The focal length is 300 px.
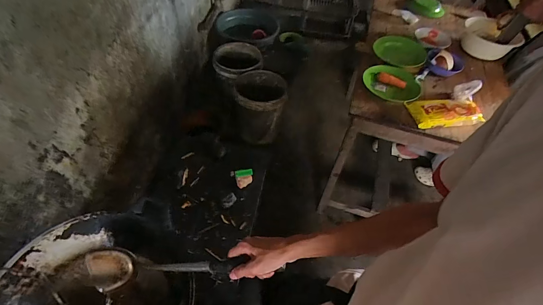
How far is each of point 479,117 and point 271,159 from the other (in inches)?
38.99

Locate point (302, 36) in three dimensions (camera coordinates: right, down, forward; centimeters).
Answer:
(27.5, -101.3, 265.2)

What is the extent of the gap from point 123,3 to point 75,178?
0.696 m

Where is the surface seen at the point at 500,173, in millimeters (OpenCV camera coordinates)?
(181, 16, 240)

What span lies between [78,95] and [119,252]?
1.973 feet

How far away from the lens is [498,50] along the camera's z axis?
126.9 centimetres

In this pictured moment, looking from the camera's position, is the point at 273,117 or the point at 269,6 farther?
the point at 269,6

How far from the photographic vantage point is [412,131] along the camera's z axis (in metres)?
1.036

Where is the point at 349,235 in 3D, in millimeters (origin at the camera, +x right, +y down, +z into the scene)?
(129, 137, 498)

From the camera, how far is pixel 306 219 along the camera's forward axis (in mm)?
1685

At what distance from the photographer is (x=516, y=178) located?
22.2 centimetres

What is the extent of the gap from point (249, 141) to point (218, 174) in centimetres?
65.7

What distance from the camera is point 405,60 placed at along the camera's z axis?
3.945ft

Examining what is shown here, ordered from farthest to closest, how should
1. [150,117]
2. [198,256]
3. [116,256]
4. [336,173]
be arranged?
1. [150,117]
2. [336,173]
3. [198,256]
4. [116,256]

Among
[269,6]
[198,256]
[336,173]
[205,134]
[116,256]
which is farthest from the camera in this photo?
[269,6]

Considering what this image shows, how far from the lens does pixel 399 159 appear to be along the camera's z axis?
1.903 metres

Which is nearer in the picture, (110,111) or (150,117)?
(110,111)

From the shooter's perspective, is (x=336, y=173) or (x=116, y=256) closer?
(x=116, y=256)

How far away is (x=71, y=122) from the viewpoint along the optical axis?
100.2 centimetres

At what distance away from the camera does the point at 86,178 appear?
1131 millimetres

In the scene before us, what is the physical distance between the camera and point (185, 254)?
0.975 metres

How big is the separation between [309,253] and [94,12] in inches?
41.41

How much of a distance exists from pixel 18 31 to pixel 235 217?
0.802 metres
